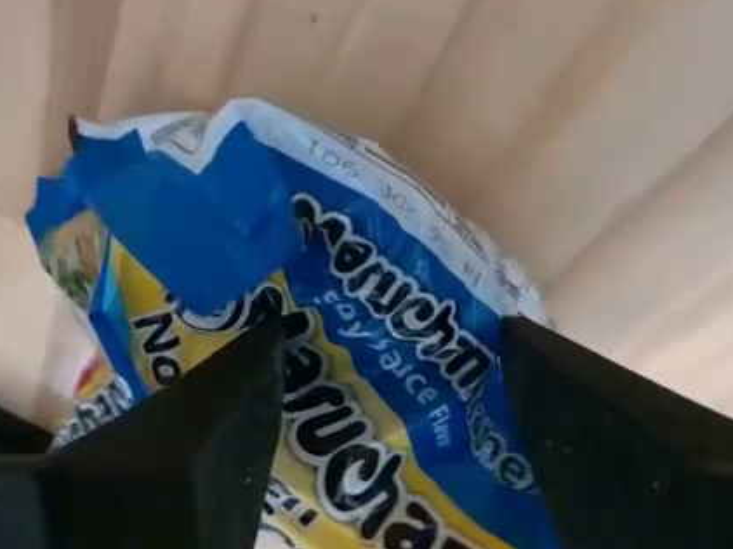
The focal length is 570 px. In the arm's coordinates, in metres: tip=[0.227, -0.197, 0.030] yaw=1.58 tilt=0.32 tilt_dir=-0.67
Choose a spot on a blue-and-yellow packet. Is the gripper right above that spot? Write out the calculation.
Blue-and-yellow packet: pixel (315, 358)
Going straight down, the gripper lands at: (399, 338)
Gap right in the picture ≈ -0.014 m
Gap up in the picture ≈ 0.002 m
Picture right, in the arm's axes = (cos(yaw), sin(yaw)) = (cos(1.58), sin(1.58)) = (-0.009, 1.000)
Picture up, in the arm's axes = (-sin(yaw), cos(yaw)) = (-1.000, -0.009)
Move = gap right × picture right + gap up × picture up = -0.014 × (-0.009, 1.000) + 0.002 × (-1.000, -0.009) = (-0.002, -0.014) m
New position = tip + move = (0.227, -0.197) + (-0.002, -0.014) = (0.225, -0.211) m
Length of the move = √((-0.002)² + (-0.014)²) = 0.014 m
Lined up (within 0.02 m)? 0.014 < 0.02, so yes
